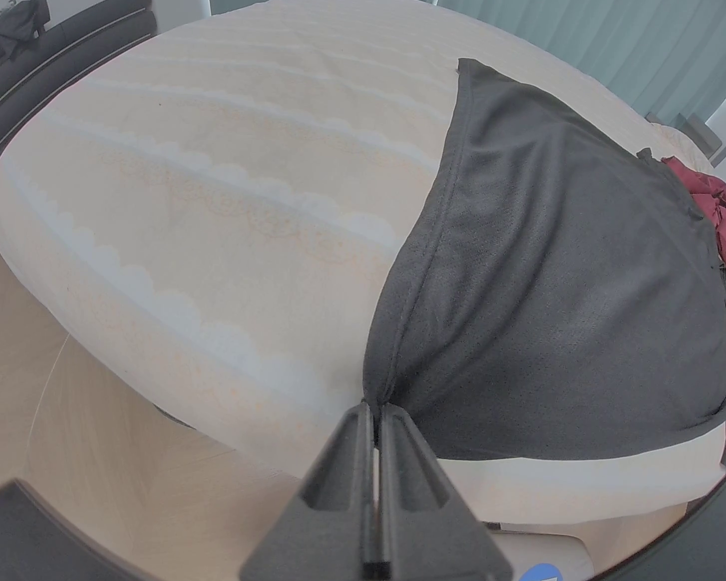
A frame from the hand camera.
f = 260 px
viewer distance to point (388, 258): 12.2cm
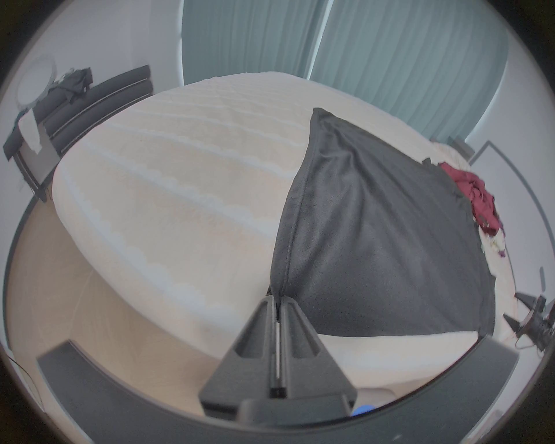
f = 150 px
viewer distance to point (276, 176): 16.7cm
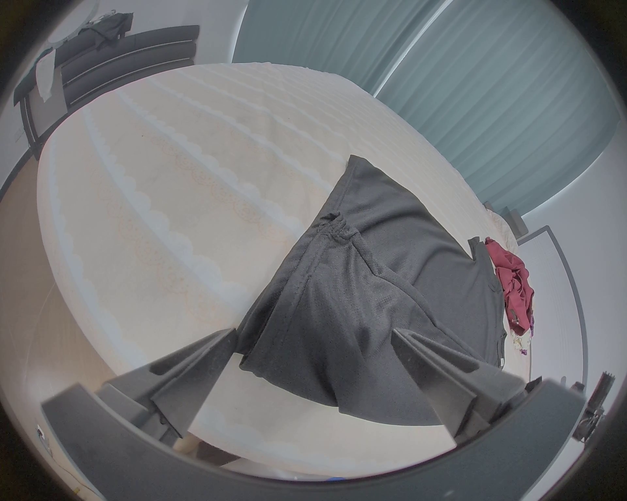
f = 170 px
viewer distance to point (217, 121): 17.7cm
